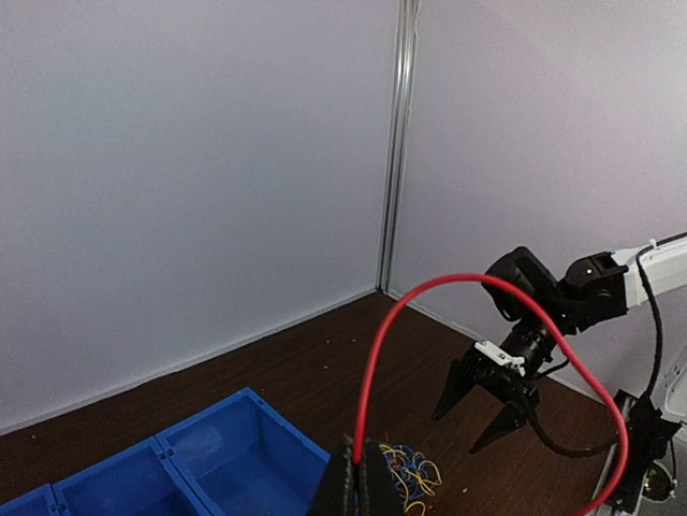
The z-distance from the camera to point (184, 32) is 46 cm.
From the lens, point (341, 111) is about 76 cm away.
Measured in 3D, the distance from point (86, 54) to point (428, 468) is 82 cm.
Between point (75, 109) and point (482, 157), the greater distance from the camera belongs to point (482, 157).
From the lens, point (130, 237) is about 53 cm away.
